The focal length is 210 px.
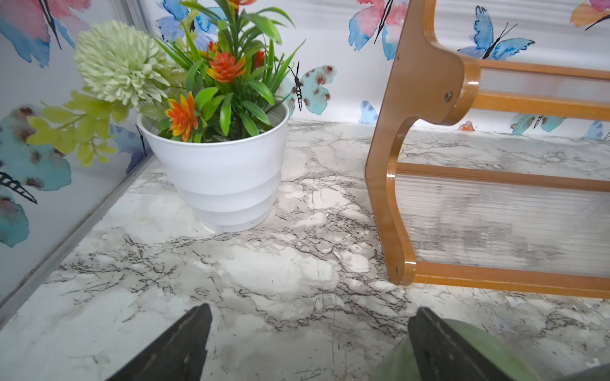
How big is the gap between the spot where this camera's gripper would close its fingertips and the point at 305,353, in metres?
0.099

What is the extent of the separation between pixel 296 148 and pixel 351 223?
17.8 centimetres

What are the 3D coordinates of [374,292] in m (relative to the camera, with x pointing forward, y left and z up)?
(0.206, -0.064, -0.089)

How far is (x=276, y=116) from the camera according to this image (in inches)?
8.35

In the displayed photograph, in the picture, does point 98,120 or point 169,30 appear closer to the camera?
point 98,120

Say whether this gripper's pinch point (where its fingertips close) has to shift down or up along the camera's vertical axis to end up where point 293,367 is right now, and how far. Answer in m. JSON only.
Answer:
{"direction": "down", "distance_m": 0.072}

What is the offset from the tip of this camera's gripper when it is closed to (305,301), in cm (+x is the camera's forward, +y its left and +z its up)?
(10.1, 0.2, -4.2)

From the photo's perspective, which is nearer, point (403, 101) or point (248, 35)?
point (248, 35)

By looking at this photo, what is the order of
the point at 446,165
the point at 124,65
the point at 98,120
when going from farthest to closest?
the point at 446,165
the point at 98,120
the point at 124,65

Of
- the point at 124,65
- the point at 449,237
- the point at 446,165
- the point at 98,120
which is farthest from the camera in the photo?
the point at 446,165

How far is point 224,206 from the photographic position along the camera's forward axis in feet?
0.667

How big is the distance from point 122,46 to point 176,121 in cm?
6.2

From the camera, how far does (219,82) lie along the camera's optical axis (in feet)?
0.543

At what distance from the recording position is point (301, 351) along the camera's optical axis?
169 mm

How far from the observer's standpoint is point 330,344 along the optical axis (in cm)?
17.3

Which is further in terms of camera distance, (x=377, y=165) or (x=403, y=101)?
(x=377, y=165)

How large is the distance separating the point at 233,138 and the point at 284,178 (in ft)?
0.465

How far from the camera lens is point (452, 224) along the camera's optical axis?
0.894ft

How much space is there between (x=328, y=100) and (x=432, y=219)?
307 mm

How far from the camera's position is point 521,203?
309 mm

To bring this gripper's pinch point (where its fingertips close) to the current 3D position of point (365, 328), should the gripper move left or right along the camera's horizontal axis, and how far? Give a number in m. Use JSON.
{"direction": "right", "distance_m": 0.049}

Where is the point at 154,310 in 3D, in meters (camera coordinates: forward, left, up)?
(0.183, 0.131, -0.094)

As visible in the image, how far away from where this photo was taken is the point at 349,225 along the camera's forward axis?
26.4cm

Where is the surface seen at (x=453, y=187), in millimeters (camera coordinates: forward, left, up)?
(325, -221, 9)

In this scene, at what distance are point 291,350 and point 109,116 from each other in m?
0.235

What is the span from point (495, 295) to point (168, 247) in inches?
13.27

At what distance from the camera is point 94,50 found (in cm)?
15.0
